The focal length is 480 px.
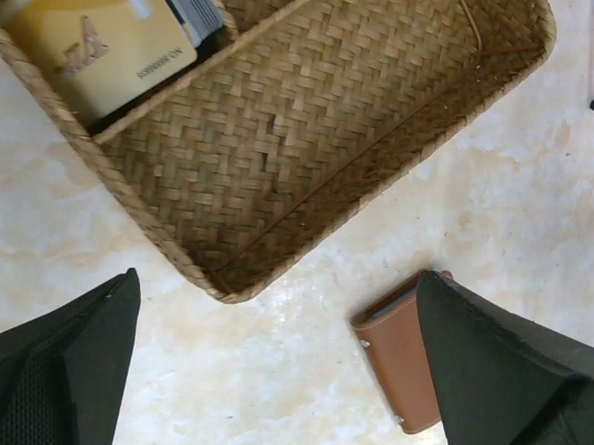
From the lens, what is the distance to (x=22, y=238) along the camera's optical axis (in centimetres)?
24.6

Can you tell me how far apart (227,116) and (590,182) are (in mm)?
312

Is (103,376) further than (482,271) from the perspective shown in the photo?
No

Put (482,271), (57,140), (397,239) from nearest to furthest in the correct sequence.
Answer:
(57,140), (397,239), (482,271)

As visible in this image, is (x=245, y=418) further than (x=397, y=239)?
No

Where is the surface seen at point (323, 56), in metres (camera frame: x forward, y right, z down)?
(0.293, 0.016, -0.102)

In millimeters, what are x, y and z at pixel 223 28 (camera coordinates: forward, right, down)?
(211, -33, -87)

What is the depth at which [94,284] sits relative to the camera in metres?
0.264

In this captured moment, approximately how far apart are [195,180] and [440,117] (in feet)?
0.490

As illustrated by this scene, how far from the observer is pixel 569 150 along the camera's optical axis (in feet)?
1.272

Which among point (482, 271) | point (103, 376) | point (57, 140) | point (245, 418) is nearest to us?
point (103, 376)

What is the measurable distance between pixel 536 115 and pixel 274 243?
0.236 metres

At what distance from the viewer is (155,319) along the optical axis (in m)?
0.281

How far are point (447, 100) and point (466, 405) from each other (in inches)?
9.14

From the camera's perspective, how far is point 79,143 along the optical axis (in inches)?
7.83

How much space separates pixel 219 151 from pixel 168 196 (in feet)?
0.131

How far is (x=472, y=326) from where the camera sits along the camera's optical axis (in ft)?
0.352

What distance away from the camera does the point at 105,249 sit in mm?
263

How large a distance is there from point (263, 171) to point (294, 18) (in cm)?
9.2

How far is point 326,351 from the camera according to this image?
1.086 feet

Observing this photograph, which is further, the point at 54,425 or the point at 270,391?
the point at 270,391

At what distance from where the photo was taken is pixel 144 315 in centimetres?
27.8

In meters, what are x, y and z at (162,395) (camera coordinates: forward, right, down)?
(0.290, -0.083, 0.107)
